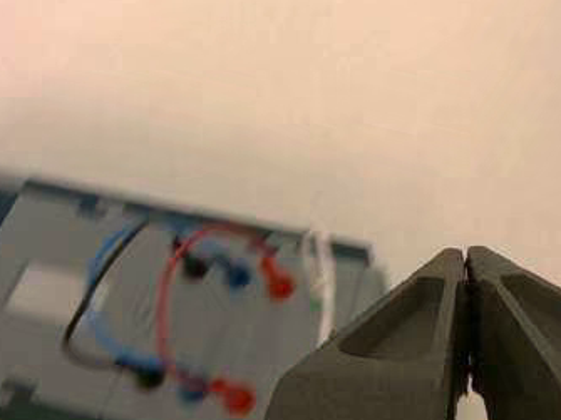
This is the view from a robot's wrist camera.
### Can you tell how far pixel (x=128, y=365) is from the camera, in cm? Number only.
36.9

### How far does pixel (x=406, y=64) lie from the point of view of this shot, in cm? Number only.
51.9

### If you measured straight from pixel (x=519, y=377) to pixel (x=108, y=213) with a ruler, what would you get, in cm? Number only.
34.0

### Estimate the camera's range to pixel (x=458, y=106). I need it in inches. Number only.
19.4

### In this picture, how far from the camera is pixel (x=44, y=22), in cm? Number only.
61.1

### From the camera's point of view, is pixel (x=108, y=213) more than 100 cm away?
no

